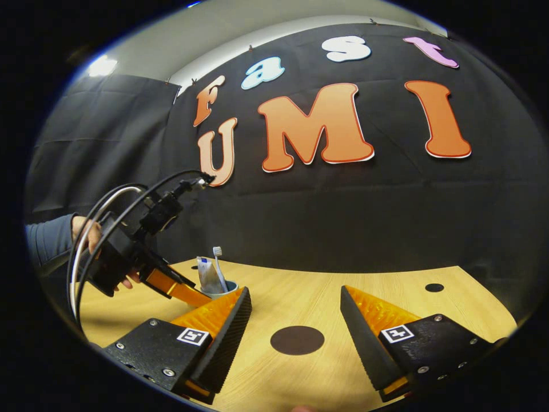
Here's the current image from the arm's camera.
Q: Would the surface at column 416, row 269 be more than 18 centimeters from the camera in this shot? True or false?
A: True
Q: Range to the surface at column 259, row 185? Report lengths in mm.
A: The surface at column 259, row 185 sits about 690 millimeters away.
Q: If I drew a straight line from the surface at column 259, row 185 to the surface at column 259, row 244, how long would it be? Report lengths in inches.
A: Close to 10.5 inches.
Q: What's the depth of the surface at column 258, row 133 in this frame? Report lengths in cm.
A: I'd estimate 67.6 centimeters.
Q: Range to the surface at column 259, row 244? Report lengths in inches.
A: Depth: 28.3 inches.
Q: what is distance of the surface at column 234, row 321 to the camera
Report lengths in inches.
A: The surface at column 234, row 321 sits about 3.9 inches away.
